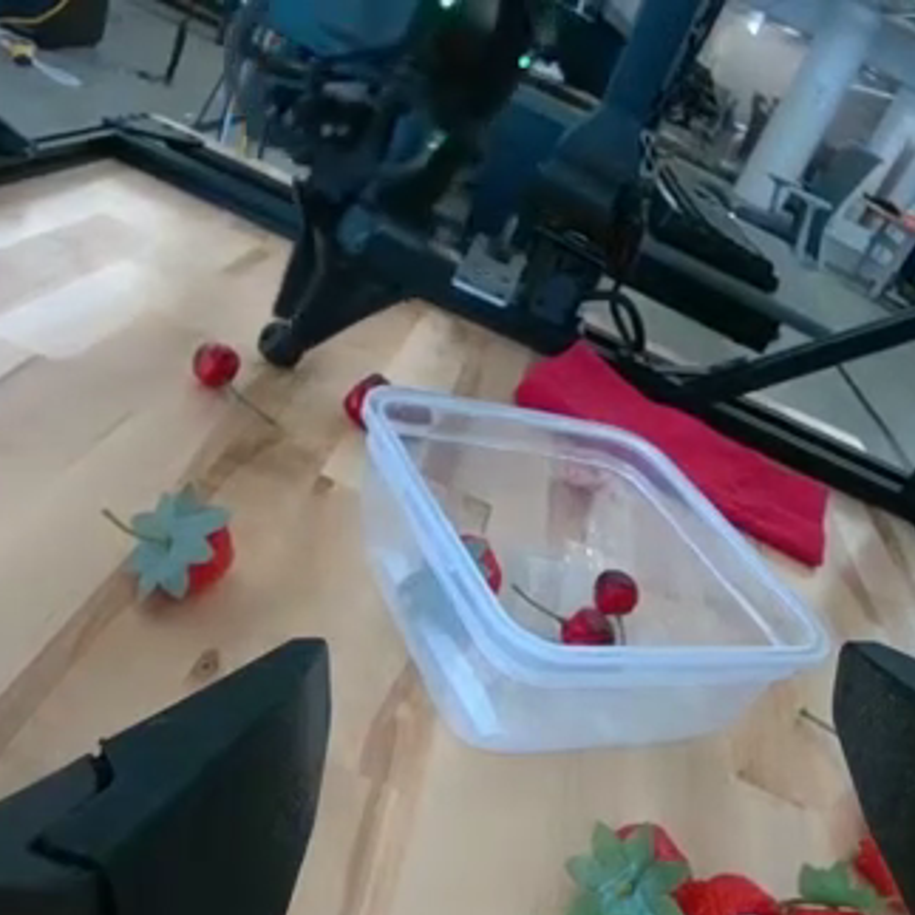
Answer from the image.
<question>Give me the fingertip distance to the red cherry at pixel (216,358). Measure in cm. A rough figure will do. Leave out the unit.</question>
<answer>41</answer>
